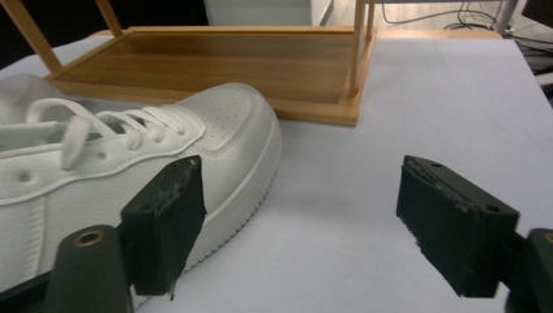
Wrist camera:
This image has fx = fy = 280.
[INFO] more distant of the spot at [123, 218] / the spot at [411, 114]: The spot at [411, 114].
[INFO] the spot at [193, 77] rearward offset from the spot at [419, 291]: 214 millimetres.
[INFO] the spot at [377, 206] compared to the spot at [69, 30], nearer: The spot at [377, 206].
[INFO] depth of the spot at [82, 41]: 555 millimetres.
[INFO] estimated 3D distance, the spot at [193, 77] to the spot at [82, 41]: 347 millimetres.
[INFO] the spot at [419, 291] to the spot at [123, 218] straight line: 166 millimetres.
